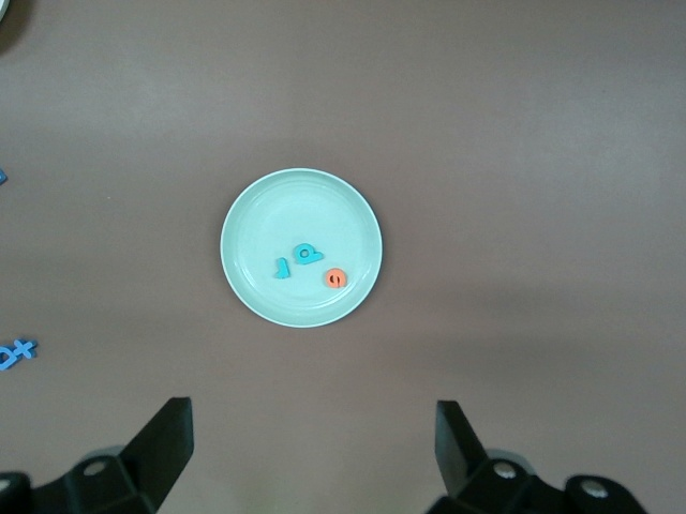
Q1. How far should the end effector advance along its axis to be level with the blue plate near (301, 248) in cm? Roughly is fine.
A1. ~37 cm

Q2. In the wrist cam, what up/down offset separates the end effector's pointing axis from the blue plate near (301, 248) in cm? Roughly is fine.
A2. up 3 cm

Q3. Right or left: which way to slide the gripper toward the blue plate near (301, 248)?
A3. left

